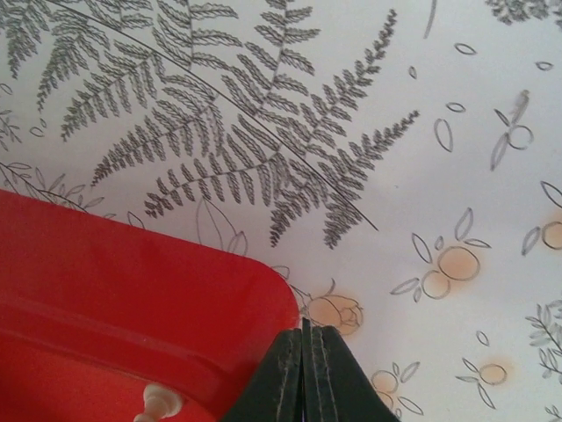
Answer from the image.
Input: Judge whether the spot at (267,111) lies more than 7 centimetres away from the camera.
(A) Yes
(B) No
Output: A
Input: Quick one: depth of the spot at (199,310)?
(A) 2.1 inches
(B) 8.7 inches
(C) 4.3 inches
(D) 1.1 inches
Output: C
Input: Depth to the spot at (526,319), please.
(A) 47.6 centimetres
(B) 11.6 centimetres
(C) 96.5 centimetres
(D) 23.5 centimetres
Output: B
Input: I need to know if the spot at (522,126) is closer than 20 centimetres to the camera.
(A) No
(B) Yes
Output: B
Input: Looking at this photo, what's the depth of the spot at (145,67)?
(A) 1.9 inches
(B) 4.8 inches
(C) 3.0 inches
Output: B
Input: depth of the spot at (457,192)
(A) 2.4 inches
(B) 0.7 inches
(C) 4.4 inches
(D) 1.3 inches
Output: C
